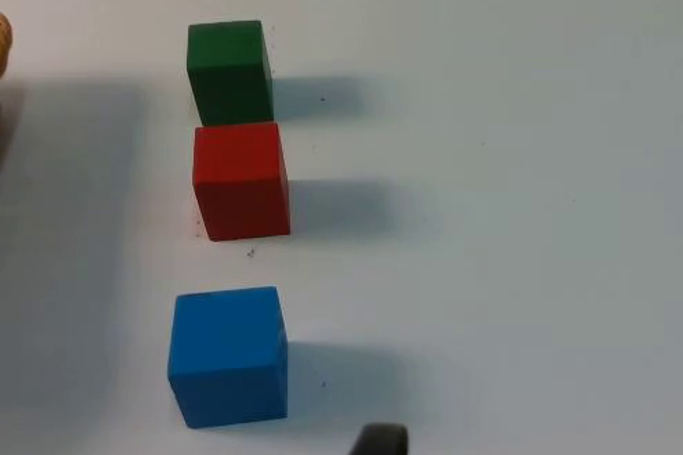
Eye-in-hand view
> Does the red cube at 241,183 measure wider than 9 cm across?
Nope
